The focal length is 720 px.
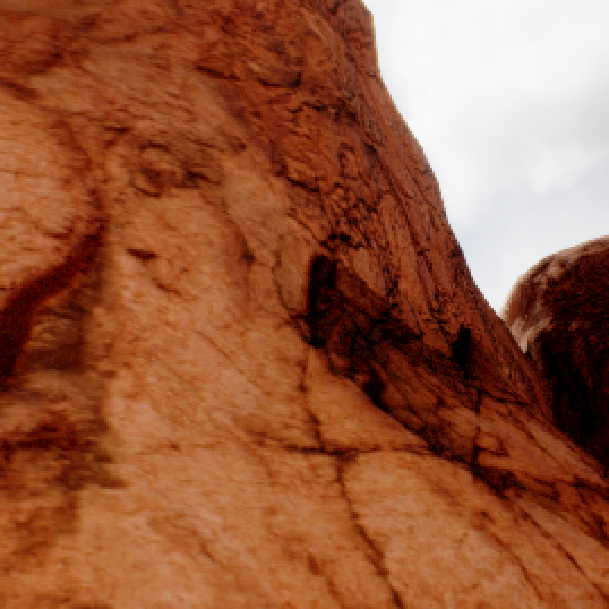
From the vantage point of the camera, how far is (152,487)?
509 cm

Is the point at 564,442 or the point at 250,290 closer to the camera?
the point at 250,290

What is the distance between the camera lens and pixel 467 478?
657 cm

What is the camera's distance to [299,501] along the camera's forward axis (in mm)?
5513

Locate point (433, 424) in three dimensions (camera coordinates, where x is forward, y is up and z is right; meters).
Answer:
(7.31, -1.24, 1.35)

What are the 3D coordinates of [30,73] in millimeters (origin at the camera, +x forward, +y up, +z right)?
(7577, 2186, -2502)

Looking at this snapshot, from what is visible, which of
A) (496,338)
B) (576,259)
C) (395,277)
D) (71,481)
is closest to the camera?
(71,481)

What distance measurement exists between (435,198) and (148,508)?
35.6 feet

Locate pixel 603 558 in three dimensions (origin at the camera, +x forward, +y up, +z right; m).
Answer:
(6.32, -2.38, 2.79)

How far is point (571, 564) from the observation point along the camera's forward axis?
19.6ft

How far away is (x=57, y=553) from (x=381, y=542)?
2227 mm

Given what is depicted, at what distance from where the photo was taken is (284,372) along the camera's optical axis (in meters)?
6.86

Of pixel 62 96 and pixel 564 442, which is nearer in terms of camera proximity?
pixel 62 96

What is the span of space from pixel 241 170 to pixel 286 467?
3.60 metres

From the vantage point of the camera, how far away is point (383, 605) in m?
5.00

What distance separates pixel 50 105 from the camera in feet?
24.0

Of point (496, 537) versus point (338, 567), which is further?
point (496, 537)

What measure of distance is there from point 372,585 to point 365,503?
2.49 ft

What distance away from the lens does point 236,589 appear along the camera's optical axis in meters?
4.65

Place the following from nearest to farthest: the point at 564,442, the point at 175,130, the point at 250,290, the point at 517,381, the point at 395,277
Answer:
the point at 250,290
the point at 175,130
the point at 564,442
the point at 395,277
the point at 517,381

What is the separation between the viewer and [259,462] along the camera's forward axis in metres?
5.72

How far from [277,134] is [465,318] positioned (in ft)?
15.3

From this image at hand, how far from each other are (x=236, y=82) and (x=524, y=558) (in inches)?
257
